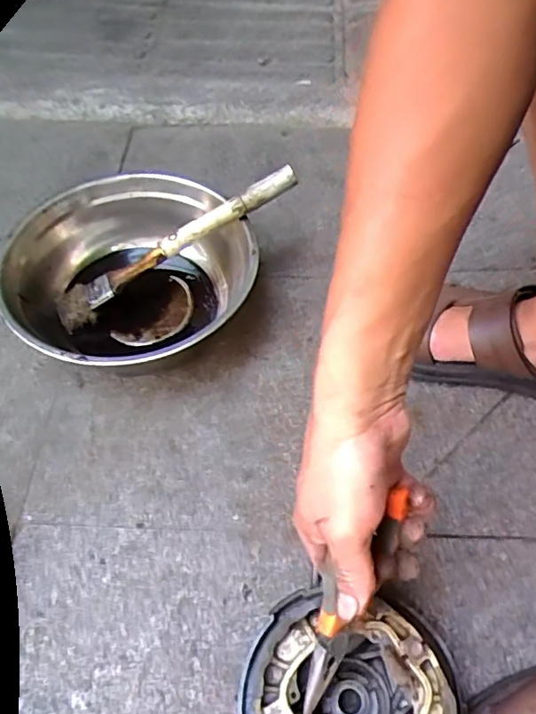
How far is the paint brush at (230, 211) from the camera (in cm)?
58.1
